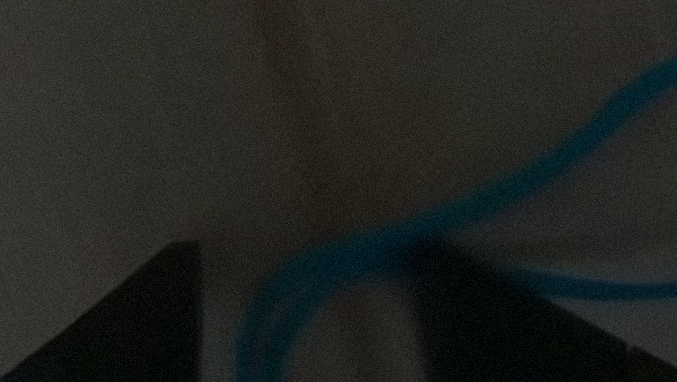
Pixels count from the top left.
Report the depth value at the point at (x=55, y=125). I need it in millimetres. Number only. 92
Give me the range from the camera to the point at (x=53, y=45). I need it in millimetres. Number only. 88
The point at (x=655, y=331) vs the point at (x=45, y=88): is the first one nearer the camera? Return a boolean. false
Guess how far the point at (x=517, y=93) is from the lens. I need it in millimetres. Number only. 94
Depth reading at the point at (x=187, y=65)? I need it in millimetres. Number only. 90
